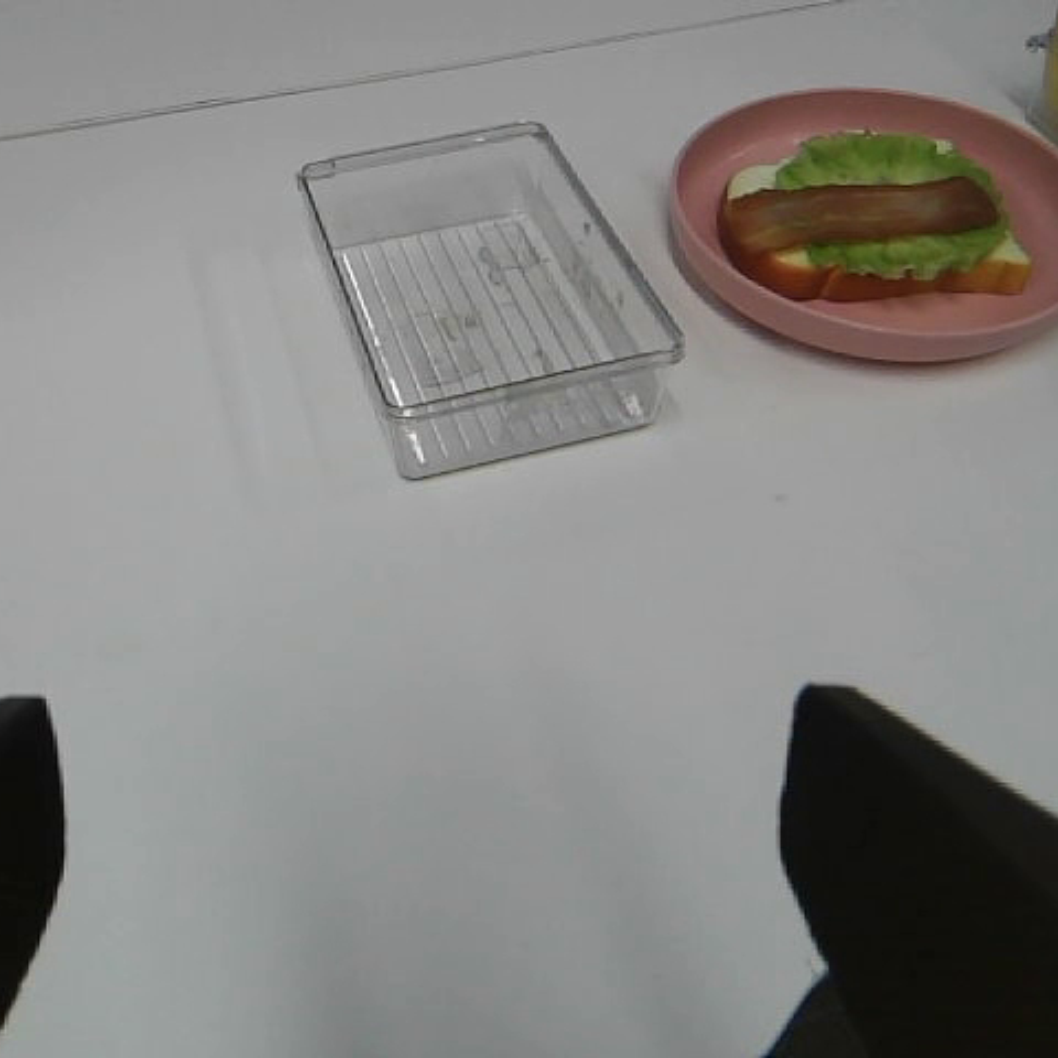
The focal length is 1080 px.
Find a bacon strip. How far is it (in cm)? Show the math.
Position in the image: (763, 221)
Edges: (727, 224), (988, 198)
Span in pixels = sqrt((988 - 727)**2 + (224 - 198)**2) = 262 px
True span ~ 12.7 cm
Depth = focal length * true span / span in pixels = 1080 * 12.7 / 262 = 52.4 cm
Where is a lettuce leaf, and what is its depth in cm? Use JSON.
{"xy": [847, 155], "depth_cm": 57.6}
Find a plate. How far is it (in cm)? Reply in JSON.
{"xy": [1056, 214], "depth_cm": 56.0}
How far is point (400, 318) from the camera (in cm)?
54.9
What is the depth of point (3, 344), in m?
0.543
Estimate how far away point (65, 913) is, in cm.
35.7
